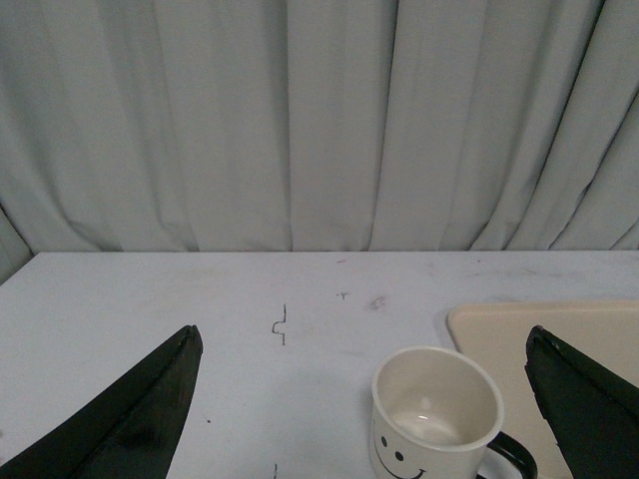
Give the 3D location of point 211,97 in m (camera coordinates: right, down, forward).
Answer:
(-0.127, -0.174, 0.466)

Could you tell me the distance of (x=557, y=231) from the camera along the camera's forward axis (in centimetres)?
60.5

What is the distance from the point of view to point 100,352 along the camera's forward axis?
1.470 feet

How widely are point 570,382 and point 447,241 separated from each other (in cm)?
55.9

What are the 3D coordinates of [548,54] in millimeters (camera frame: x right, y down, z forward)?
(262, -218, 450)

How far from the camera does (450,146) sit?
0.511 meters

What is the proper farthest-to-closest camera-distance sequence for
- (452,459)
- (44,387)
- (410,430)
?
(44,387)
(410,430)
(452,459)

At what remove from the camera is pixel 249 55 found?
1.467ft

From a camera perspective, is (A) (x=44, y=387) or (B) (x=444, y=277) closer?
(A) (x=44, y=387)

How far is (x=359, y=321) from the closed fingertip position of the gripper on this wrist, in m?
0.398

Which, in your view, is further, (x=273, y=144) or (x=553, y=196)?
(x=553, y=196)

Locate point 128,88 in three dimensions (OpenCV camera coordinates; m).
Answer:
(-0.224, -0.185, 0.464)

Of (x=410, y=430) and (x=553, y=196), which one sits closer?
(x=410, y=430)

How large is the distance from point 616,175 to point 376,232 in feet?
1.094

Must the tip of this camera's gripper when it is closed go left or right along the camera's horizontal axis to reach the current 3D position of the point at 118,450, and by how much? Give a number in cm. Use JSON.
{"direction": "left", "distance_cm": 4.3}

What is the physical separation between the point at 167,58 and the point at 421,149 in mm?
321

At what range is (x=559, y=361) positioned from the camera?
87 millimetres

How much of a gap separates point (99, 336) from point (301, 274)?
0.267 metres

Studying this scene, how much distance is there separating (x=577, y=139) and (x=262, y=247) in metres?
0.456

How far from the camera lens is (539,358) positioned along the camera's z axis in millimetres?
95

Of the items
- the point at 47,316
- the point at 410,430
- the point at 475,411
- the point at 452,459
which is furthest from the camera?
the point at 47,316

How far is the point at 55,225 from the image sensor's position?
584 mm

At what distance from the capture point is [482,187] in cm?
56.4

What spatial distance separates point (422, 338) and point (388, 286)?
0.105 metres

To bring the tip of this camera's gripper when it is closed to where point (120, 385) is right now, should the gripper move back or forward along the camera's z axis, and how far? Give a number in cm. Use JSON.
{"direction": "back", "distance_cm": 2.6}

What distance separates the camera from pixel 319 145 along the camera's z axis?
0.503 meters

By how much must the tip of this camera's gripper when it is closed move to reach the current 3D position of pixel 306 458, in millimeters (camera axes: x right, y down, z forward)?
(-20, 161, 238)
